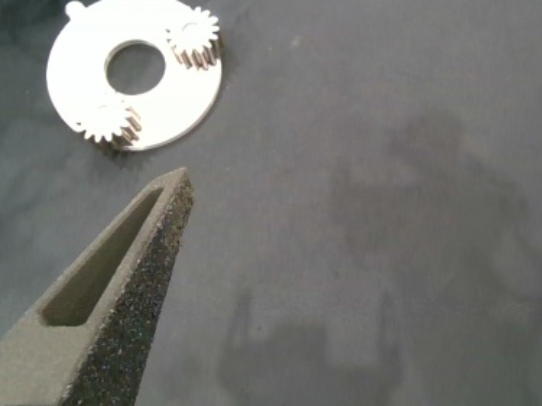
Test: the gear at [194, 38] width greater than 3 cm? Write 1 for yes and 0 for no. 1
